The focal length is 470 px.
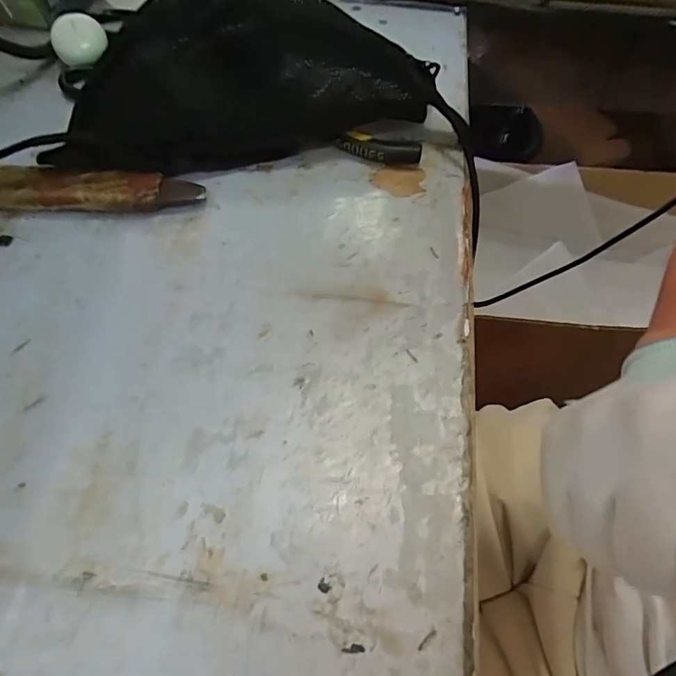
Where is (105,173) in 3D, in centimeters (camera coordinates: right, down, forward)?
(-17.1, -12.1, 34.8)

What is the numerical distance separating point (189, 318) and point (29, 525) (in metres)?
0.14

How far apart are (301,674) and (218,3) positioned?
0.42m

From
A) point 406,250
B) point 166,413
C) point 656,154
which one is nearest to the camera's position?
point 166,413

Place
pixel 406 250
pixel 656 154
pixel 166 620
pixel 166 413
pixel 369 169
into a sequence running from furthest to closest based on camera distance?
pixel 656 154 → pixel 369 169 → pixel 406 250 → pixel 166 413 → pixel 166 620

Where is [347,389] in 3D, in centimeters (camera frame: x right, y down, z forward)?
(0.6, 3.1, 28.3)

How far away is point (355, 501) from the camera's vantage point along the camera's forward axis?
25.0 cm

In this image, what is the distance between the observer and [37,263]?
32.1 cm

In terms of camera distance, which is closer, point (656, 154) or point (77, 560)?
point (77, 560)

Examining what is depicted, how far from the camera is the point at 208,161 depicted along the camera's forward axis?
1.227 ft

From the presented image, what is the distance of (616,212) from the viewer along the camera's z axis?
80.4cm

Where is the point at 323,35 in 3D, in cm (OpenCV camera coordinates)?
(-1.1, -22.1, 34.4)

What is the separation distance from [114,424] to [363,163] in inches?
10.46

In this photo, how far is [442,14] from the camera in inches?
20.13

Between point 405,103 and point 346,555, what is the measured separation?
0.34 metres

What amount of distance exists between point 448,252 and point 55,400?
0.881 feet

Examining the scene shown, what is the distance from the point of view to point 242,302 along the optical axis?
0.32 m

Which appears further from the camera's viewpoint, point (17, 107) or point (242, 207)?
point (17, 107)

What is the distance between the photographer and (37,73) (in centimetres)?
44.0

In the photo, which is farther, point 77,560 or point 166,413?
point 166,413

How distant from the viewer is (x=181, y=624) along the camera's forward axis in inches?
8.63

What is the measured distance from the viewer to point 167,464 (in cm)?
25.7

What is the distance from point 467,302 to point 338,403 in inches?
4.45
